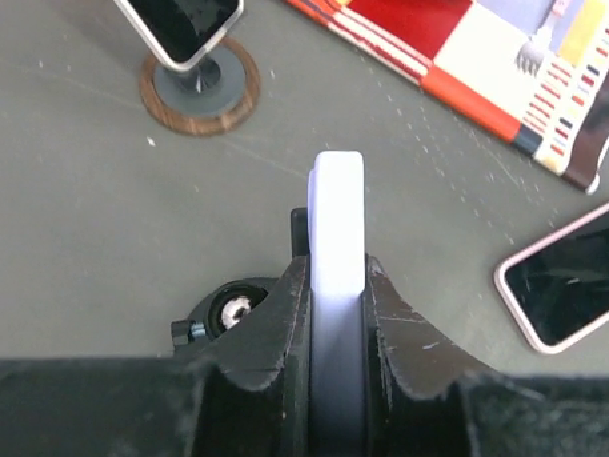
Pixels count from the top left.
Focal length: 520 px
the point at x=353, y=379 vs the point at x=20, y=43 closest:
the point at x=353, y=379
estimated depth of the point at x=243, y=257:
38.4 cm
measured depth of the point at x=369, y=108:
43.2 cm
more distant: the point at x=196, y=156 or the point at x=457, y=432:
the point at x=196, y=156
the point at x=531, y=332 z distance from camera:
38.3 cm
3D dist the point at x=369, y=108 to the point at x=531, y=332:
21.8 cm
